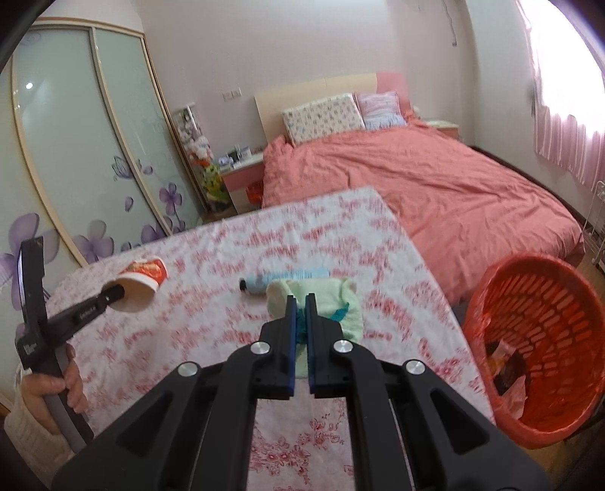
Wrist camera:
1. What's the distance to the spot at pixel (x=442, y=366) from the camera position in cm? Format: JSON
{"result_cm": 16.6}
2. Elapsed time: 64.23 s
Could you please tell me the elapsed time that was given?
64.23 s
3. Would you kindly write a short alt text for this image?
Two black grippers work over a floral-covered surface in a bedroom.
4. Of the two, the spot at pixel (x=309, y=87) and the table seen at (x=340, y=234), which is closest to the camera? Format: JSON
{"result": "table seen at (x=340, y=234)"}
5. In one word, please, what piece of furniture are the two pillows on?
Bed
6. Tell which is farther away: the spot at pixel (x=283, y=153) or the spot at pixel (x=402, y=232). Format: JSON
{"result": "spot at pixel (x=283, y=153)"}
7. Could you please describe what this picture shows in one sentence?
In a bedroom, a hand holds a black gripper tool gripping a paper cup over a surface with a red and white floral cover, while another black gripper in the foreground reaches toward a pale green cloth.
